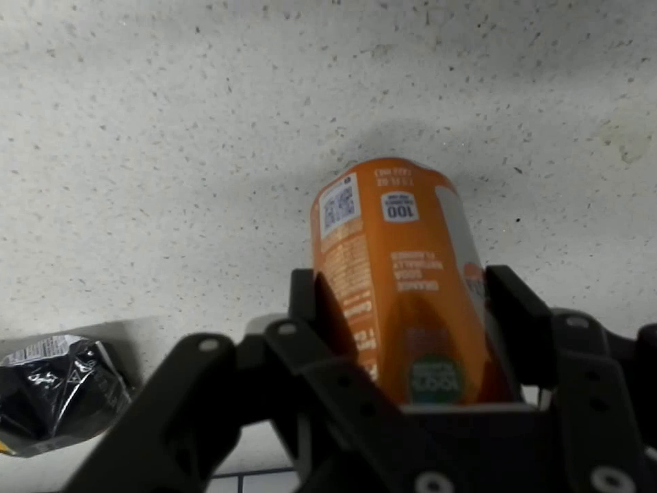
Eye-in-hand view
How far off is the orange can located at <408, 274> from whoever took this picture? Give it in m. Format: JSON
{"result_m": 0.137}
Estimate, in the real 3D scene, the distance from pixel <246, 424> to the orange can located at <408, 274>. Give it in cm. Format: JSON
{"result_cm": 5.7}
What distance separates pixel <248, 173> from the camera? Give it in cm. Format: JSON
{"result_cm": 25.5}
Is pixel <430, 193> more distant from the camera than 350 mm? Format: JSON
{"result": false}
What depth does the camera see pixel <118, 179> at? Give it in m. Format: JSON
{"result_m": 0.251}
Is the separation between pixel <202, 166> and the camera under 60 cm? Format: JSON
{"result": true}
